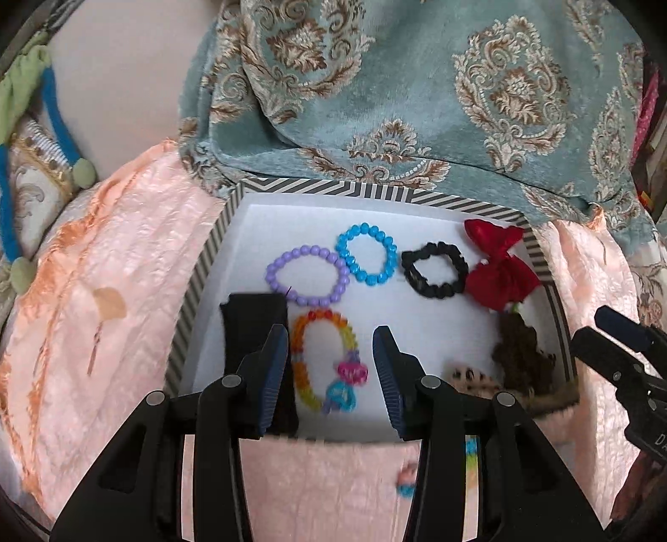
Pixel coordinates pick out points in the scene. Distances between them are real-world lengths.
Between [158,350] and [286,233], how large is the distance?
16.3 cm

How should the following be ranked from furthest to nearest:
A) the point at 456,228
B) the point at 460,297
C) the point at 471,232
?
1. the point at 456,228
2. the point at 471,232
3. the point at 460,297

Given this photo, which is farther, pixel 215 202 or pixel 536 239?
pixel 215 202

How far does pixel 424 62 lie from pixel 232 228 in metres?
0.309

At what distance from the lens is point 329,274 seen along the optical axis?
230 millimetres

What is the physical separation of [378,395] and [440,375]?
0.172ft

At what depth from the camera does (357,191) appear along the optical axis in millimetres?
260

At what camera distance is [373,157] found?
299mm

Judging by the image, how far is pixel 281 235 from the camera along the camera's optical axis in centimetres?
25.4

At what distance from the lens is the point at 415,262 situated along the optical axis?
24.0 centimetres

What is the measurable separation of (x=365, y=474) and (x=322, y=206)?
0.252 metres

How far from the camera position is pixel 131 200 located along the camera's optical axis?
281mm

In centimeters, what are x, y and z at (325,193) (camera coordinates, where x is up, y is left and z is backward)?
(8.1, 0.8, -26.3)

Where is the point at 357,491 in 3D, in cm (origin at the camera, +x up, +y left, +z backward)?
(-15.1, -1.7, -13.1)

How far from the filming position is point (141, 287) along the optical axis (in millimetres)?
221

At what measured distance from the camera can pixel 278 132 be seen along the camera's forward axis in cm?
31.8

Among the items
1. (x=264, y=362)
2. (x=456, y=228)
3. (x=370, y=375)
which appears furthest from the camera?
(x=456, y=228)

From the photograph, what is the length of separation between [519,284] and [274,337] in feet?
0.744

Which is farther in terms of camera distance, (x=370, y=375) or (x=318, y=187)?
(x=318, y=187)

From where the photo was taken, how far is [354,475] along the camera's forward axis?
138 mm

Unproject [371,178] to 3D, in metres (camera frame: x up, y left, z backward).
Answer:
(0.115, -0.047, -0.309)

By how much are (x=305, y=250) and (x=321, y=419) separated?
0.482 ft
